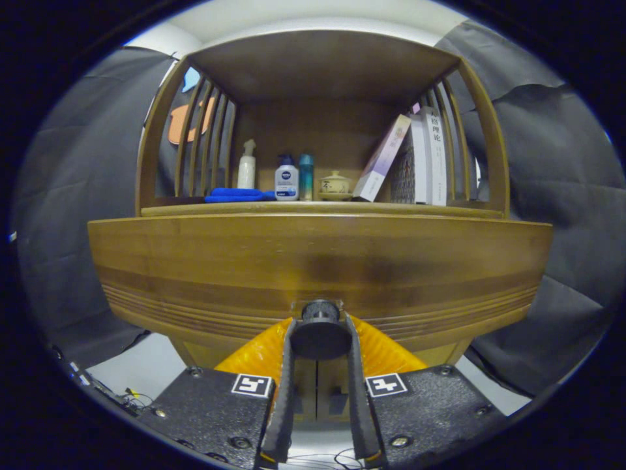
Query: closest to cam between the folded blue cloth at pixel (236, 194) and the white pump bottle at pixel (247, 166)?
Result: The folded blue cloth.
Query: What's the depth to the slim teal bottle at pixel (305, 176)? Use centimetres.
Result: ~53.1 cm.
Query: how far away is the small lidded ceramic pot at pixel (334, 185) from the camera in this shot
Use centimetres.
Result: ~47.6 cm.
